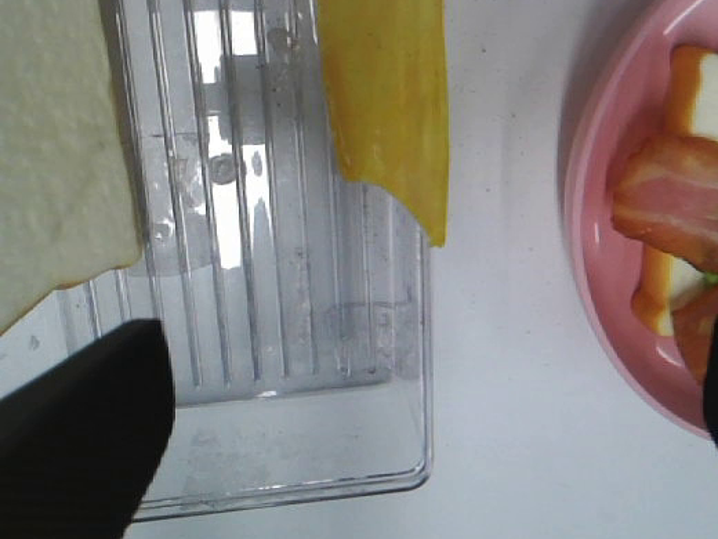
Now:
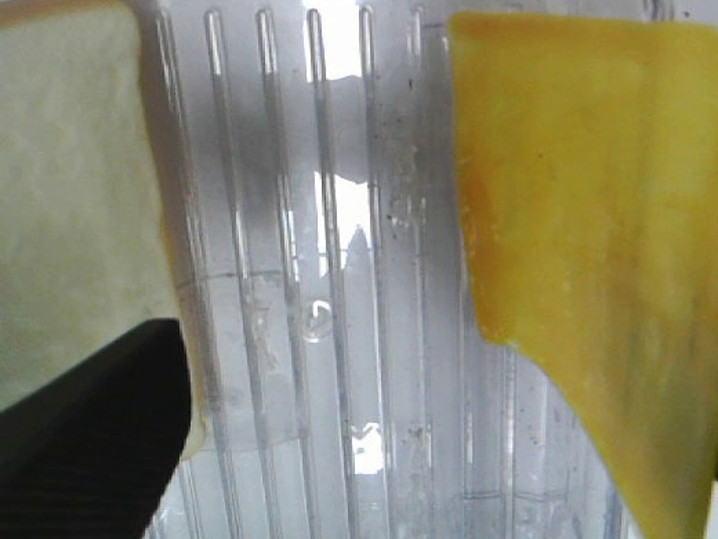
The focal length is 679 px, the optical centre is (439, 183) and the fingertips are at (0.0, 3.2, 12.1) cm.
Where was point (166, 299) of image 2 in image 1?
[113, 140]
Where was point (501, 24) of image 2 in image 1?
out of view
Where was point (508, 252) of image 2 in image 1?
[356, 108]
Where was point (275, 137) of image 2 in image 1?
[190, 32]
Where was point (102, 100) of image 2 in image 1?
out of view
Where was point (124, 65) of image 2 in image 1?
out of view
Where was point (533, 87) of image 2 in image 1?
out of view
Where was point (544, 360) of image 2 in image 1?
[383, 180]
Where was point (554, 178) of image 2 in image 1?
[379, 47]
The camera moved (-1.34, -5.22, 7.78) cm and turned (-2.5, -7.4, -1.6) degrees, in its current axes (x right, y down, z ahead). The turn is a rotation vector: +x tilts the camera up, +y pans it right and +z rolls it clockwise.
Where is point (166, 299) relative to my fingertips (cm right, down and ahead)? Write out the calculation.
Match in image 1: (113, 140)
Lens distortion: small
Without the rotation = (113, 140) rotated by (2.5, 7.4, 1.6) degrees = (216, 106)
Shift in y = 106 - 299 = -193 px
Pixels from centre = 106 - 183 = -77 px
Depth = (focal length * move down - pixels from centre * move ahead) / shift = (679 * (-5.22) - (-77) * 7.78) / (-193) = (-3544.38 - (-599.06)) / (-193) = -2945.32 / (-193) = 15.3 cm
Right of the camera = (x - centre x) * depth / focal length = (166 - 439) * 15.3 / 679 = -6.2 cm
Down from the camera = (y - centre y) * depth / focal length = (299 - 183) * 15.3 / 679 = 2.6 cm
From the fingertips = (right, down, depth) - fingertips = (-6.2, 2.6, 15.3) - (0.0, 3.2, 12.1) = (-6.2, -0.6, 3.2) cm
Would the fingertips close on that exact spot? no
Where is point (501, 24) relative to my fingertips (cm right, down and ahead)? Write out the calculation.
Match in image 1: out of view, so can't triangulate
Depth by eye: about 13.9 cm
Right of the camera = (x - centre x) * depth / focal length = (501 - 439) * 13.9 / 679 = 1.3 cm
Down from the camera = (y - centre y) * depth / focal length = (24 - 183) * 13.9 / 679 = -3.3 cm
From the fingertips = (right, down, depth) - fingertips = (1.3, -3.3, 13.9) - (0.0, 3.2, 12.1) = (1.3, -6.5, 1.8) cm
Would the fingertips close on that exact spot? no
